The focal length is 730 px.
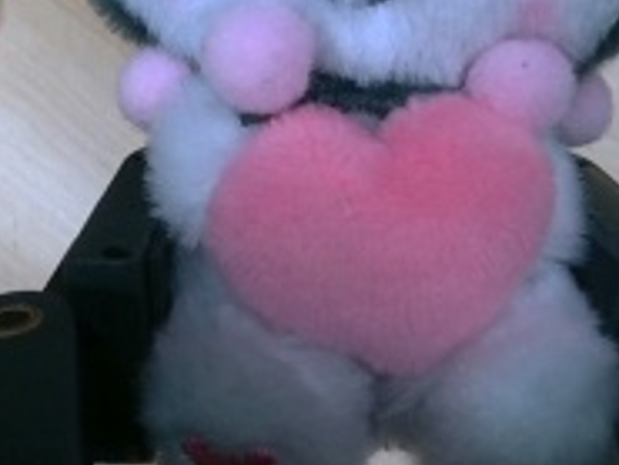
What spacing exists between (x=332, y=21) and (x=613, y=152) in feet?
0.66

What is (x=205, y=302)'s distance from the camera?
0.237 ft

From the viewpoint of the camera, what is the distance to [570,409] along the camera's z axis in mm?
67

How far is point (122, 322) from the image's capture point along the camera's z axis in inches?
2.89

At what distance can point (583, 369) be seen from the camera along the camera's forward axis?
0.226ft

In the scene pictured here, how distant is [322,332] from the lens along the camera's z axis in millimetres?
66

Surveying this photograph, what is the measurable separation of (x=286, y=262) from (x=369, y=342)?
1.0 centimetres

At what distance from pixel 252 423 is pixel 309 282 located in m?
0.01

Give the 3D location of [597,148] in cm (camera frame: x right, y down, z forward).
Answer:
(9.5, -2.8, 24.0)

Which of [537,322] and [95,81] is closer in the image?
[537,322]

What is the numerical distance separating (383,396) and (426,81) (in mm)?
30

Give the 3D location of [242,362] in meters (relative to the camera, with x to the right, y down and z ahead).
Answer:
(-0.006, 0.012, 0.068)

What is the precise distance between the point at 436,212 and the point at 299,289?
0.045ft

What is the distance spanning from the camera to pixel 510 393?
2.60 inches

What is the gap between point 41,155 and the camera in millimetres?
250

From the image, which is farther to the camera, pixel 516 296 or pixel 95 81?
pixel 95 81

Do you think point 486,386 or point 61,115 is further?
point 61,115

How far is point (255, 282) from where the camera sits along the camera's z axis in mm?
66

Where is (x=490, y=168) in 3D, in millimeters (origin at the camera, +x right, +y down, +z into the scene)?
(16, -6, 65)

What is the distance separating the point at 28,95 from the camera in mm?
248

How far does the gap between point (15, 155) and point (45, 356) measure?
20.6 centimetres
